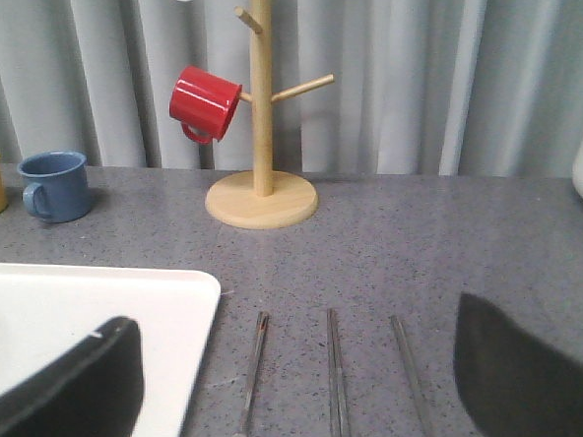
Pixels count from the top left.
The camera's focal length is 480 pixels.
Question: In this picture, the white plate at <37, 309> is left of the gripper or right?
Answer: left

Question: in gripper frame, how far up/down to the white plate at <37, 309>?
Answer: It's 17.1 centimetres down in the gripper's frame.

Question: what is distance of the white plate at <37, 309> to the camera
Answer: Depth: 45.5 centimetres.

